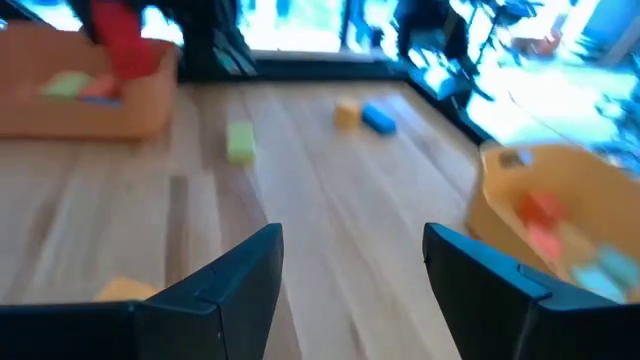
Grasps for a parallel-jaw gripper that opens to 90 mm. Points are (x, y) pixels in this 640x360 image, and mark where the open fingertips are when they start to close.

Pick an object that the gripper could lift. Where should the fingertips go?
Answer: [[219, 145], [262, 145]]

